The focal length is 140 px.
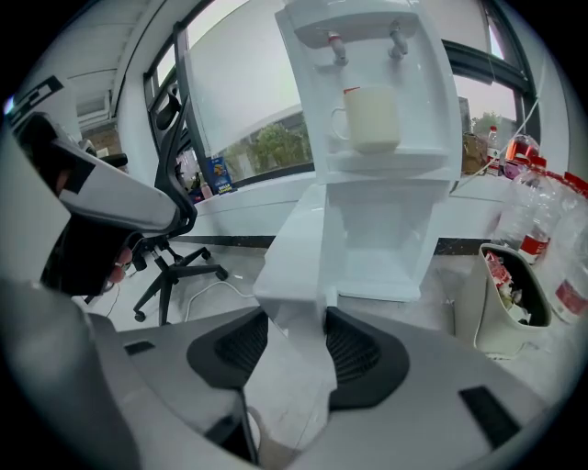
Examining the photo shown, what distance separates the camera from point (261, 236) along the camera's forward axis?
847 mm

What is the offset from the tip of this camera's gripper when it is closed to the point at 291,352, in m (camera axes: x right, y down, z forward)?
(-0.007, 0.288, 0.241)

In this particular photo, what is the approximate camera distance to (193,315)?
0.535m

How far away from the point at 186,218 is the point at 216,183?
48.7 cm

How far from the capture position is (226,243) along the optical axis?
1.054 metres

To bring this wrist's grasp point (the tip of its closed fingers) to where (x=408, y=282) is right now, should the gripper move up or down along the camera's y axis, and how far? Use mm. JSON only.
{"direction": "down", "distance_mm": 93}

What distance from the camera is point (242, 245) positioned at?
0.978 metres

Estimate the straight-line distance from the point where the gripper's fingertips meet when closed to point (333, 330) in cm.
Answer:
4.2

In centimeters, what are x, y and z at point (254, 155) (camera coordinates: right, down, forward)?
(-33.5, -65.9, 97.9)

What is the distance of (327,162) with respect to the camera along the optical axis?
9.86 inches

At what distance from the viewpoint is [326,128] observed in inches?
8.57

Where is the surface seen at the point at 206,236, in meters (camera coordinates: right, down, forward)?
(-0.823, -0.019, 1.137)

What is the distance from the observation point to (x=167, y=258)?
3.806 ft

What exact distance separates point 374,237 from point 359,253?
0.096 metres

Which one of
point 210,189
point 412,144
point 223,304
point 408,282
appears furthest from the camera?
point 210,189

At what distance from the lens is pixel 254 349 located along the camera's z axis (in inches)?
3.15

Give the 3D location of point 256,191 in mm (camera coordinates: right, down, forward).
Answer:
(-205, -245, 685)

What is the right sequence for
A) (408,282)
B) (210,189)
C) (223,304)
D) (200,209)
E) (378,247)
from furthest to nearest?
(210,189), (200,209), (223,304), (378,247), (408,282)

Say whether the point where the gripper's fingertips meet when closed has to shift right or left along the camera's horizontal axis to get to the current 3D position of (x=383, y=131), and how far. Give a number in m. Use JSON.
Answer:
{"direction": "right", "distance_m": 0.131}

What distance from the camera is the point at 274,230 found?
78.2 centimetres

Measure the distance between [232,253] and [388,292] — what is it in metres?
0.928

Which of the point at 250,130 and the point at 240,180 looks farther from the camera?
the point at 240,180

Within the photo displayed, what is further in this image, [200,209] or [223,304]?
[200,209]

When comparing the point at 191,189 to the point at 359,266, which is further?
the point at 191,189

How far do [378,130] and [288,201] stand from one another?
20.63 inches

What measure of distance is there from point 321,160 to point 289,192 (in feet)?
1.249

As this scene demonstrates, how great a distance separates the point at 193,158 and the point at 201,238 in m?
0.830
